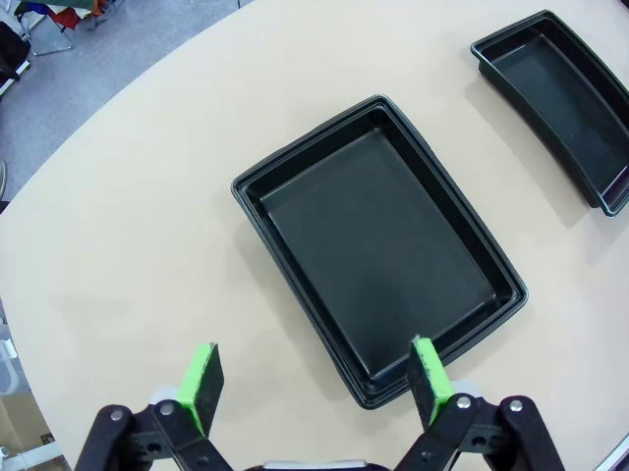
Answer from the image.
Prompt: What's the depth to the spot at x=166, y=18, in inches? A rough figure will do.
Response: It's 57 inches away.

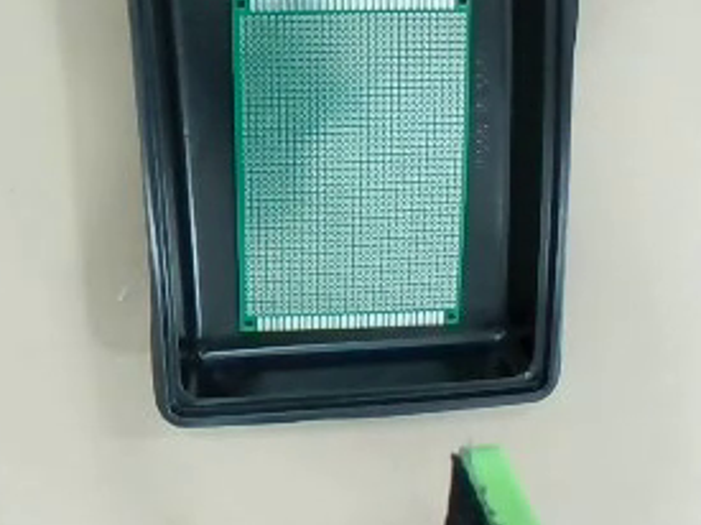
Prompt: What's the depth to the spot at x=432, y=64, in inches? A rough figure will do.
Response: It's 12 inches away.

